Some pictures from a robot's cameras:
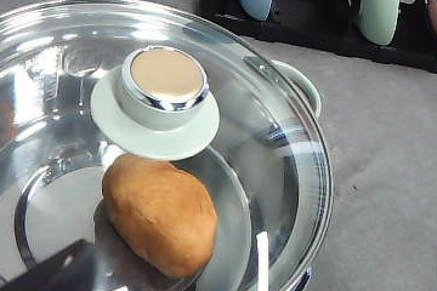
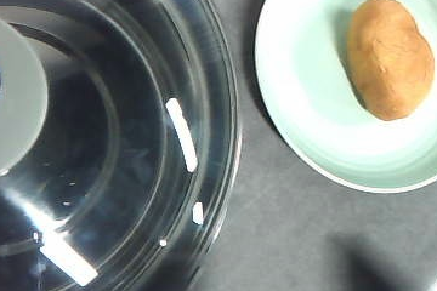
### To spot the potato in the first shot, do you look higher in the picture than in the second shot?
No

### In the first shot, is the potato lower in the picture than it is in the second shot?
Yes

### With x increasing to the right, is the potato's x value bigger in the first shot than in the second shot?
No

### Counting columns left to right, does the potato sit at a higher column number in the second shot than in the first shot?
Yes

